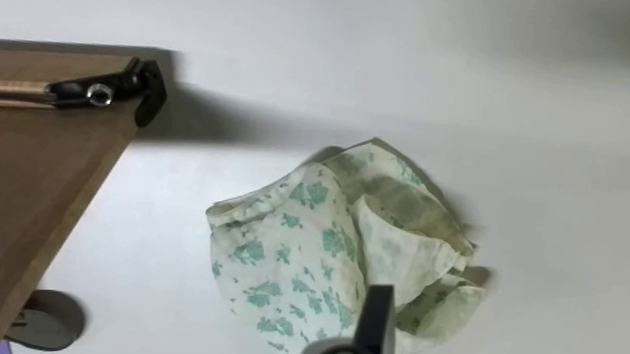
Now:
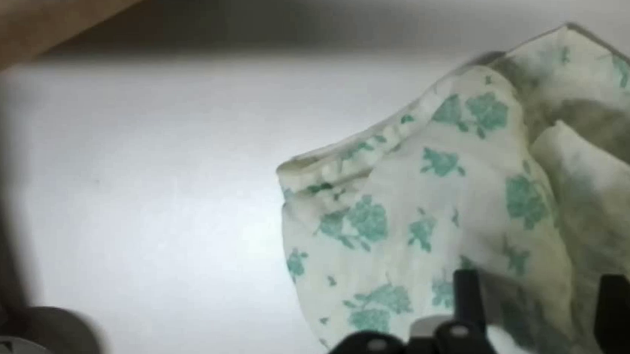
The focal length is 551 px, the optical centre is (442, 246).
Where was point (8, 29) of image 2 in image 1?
[91, 183]
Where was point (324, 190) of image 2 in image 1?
[235, 227]
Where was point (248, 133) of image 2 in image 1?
[186, 188]
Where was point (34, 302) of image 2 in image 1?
[39, 287]
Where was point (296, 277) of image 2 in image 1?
[216, 276]
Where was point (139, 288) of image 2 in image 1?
[113, 278]
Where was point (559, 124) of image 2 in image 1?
[363, 196]
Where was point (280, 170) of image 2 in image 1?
[208, 212]
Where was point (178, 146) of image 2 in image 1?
[140, 194]
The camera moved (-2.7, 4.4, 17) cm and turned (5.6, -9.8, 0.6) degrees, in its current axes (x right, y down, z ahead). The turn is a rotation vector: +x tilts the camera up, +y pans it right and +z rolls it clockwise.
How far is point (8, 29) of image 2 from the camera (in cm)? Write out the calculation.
Match in image 1: (91, 183)
Lens distortion: small
With the camera's turn undone = (91, 183) rotated by (-5.6, 9.8, -0.6) degrees = (213, 243)
Disparity in y = 243 − 29 = 214 px
Pixels from centre = 243 − 246 = -3 px
Depth = (focal length × move down − pixels from centre × move ahead) / disparity = (551 × 4.4 − (-3) × 17) / 214 = (2424.4 − (-51)) / 214 = 2475.4 / 214 = 11.6 cm
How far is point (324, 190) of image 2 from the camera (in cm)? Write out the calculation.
Match in image 1: (235, 227)
Lens distortion: small
With the camera's turn undone = (235, 227) rotated by (-5.6, 9.8, -0.6) degrees = (337, 282)
Disparity in y = 282 − 190 = 92 px
Pixels from centre = 282 − 246 = 36 px
Depth = (focal length × move down − pixels from centre × move ahead) / disparity = (551 × 4.4 − 36 × 17) / 92 = (2424.4 − 612) / 92 = 1812.4 / 92 = 19.7 cm
